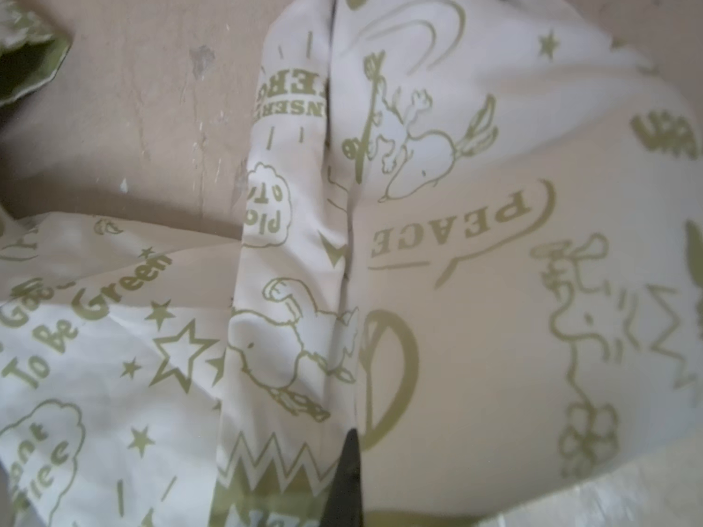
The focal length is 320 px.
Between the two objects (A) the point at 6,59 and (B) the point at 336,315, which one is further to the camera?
(A) the point at 6,59

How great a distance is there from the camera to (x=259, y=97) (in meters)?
0.16

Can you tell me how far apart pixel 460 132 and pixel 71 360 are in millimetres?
166

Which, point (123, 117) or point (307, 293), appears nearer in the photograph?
point (307, 293)

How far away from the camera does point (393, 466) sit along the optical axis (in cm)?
6.7

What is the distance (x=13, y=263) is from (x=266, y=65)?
0.490 ft

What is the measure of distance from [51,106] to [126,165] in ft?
0.26

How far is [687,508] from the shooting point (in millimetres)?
114

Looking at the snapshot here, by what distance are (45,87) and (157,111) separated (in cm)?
9.9

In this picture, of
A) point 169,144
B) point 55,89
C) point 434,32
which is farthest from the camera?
point 55,89

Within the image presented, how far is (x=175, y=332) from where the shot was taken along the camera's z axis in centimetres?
12.5

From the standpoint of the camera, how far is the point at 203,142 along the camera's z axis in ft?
0.60

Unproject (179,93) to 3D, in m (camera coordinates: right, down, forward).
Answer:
(-0.099, -0.092, 0.188)

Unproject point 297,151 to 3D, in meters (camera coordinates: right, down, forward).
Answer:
(-0.023, -0.044, 0.136)

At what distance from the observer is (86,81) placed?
210 millimetres

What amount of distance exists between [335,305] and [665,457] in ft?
0.46

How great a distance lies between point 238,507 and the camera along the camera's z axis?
0.09m

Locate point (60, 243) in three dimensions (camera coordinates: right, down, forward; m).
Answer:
(-0.156, -0.010, 0.175)

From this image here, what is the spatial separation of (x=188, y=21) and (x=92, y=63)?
0.07 meters

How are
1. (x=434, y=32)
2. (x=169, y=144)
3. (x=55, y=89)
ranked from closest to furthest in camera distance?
(x=434, y=32) → (x=169, y=144) → (x=55, y=89)

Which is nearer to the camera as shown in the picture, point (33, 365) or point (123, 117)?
point (33, 365)

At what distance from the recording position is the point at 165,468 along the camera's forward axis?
0.367 ft

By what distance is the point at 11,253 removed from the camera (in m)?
0.17
